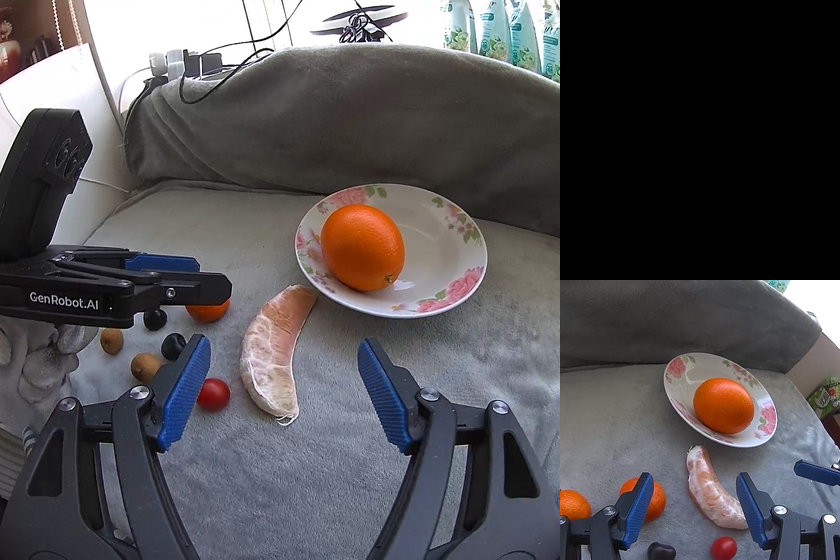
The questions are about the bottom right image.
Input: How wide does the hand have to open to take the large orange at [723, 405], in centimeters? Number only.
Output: 7.5
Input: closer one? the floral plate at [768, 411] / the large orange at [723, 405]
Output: large orange
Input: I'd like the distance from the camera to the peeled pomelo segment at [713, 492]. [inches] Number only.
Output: 6.2
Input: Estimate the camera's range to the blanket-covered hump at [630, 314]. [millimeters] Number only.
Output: 172
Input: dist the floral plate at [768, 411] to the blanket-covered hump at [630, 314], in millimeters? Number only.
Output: 241
